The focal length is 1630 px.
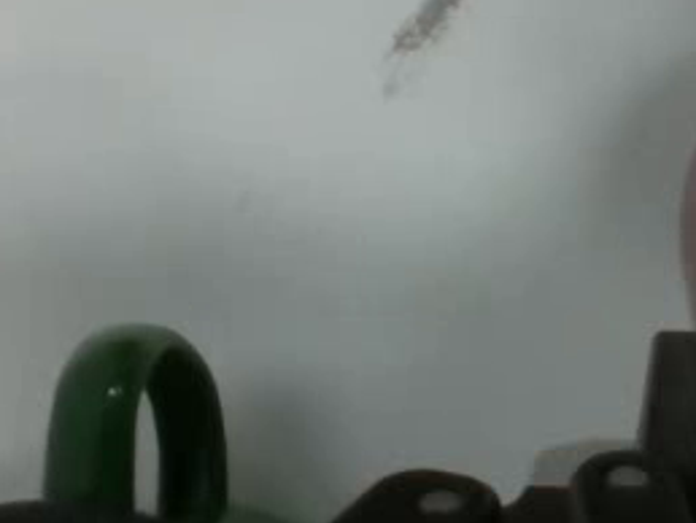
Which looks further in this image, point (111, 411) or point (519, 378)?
point (519, 378)

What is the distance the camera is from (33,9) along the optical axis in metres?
0.309

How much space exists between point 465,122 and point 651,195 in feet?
0.118

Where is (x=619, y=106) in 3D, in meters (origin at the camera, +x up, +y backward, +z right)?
(0.028, -0.287, 0.048)

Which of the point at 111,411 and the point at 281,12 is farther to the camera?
the point at 281,12

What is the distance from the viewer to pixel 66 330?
303 mm

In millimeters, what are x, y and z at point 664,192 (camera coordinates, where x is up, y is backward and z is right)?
(12, -284, 56)

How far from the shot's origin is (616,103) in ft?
0.943

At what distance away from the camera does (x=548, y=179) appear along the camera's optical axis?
289 millimetres

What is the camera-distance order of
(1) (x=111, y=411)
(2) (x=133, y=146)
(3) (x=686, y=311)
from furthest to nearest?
(2) (x=133, y=146), (3) (x=686, y=311), (1) (x=111, y=411)

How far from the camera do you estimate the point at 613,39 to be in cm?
28.8

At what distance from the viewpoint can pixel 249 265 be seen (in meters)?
0.298

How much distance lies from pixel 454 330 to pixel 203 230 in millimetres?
50

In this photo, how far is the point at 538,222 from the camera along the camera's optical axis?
28.8 centimetres

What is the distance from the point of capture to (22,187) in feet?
1.007

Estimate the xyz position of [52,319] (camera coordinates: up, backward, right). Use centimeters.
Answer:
(-1.1, -30.4, -5.4)

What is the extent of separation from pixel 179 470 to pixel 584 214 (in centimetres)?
8.4

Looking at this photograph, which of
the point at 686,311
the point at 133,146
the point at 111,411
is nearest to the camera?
the point at 111,411

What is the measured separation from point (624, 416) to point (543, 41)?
6.9cm

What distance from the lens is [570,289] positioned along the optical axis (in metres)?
0.287

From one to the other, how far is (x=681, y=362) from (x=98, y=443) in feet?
0.300

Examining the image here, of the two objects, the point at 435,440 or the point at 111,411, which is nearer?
the point at 111,411

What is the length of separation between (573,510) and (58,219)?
17.6 centimetres
